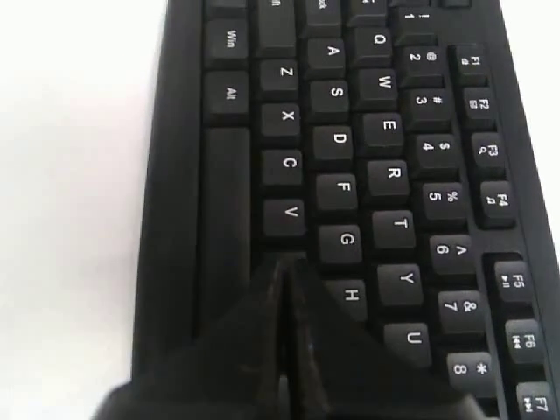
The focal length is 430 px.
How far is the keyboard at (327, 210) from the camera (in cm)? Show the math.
Real size ≈ 14.3 cm
Opposite edges: (144, 210), (544, 210)
Size in pixels = 544 - 144 = 400 px
Depth = focal length * real size / size in pixels = 430 * 14.3 / 400 = 15.4 cm
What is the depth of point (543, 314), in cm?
14.4
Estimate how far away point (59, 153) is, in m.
0.170
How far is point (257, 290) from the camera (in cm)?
9.5
